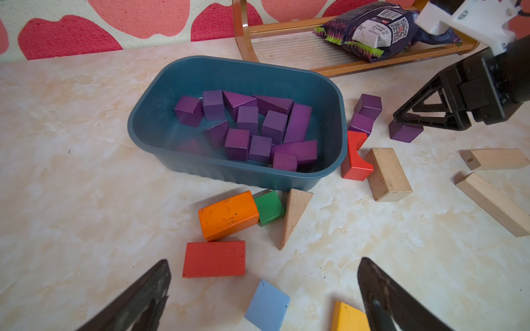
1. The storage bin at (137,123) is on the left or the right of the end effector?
Left
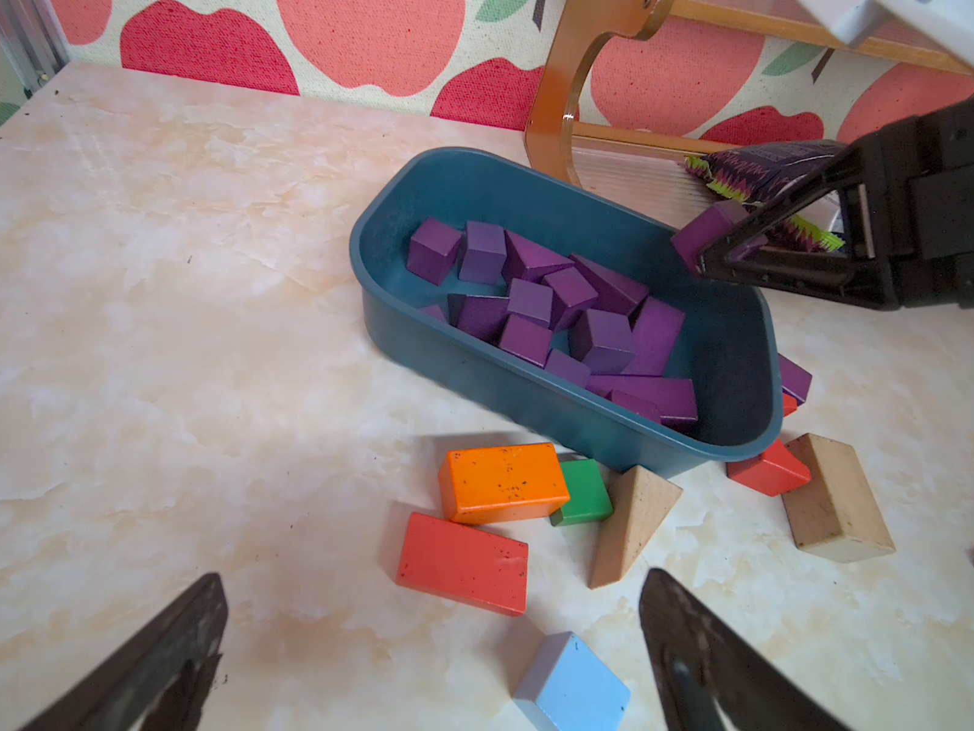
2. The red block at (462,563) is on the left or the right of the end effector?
Right
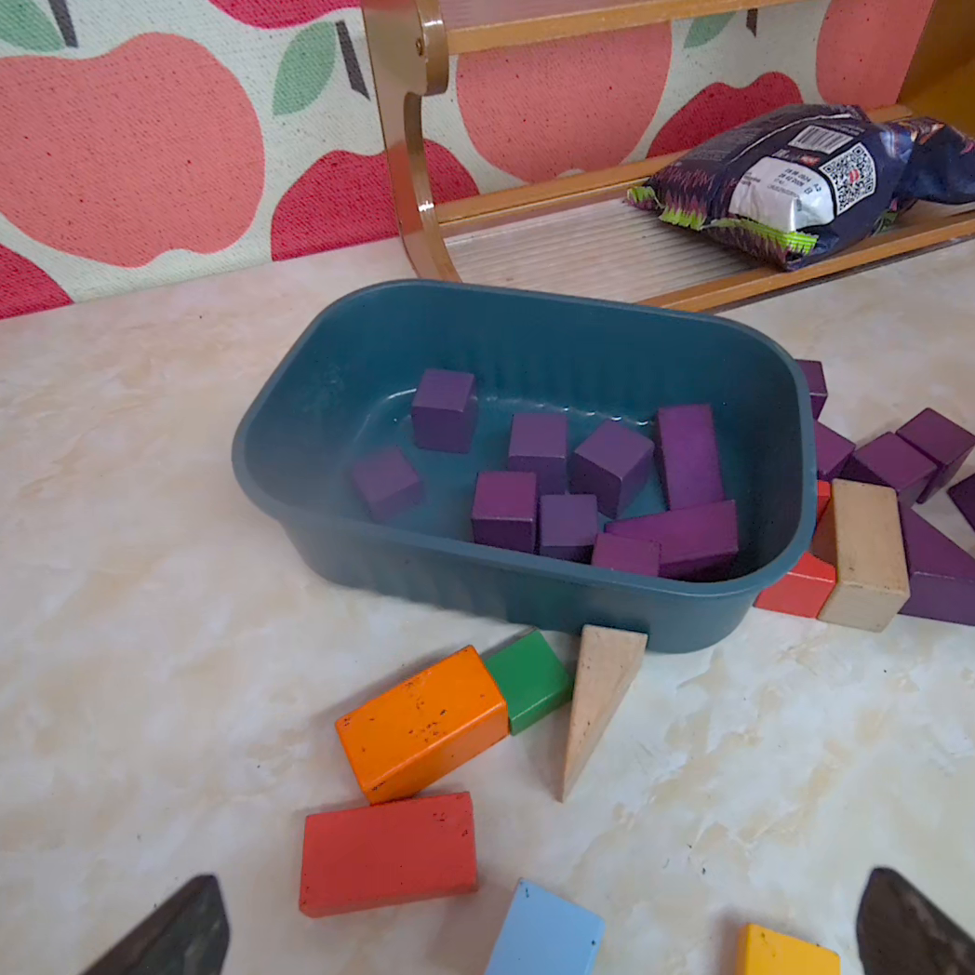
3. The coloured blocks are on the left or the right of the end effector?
Left
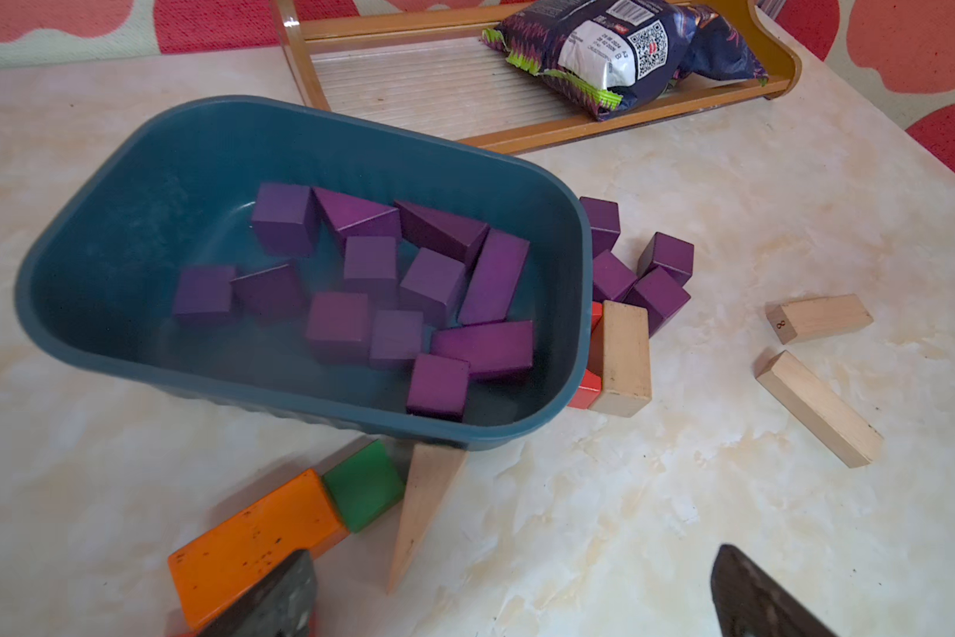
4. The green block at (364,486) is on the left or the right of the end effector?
Left
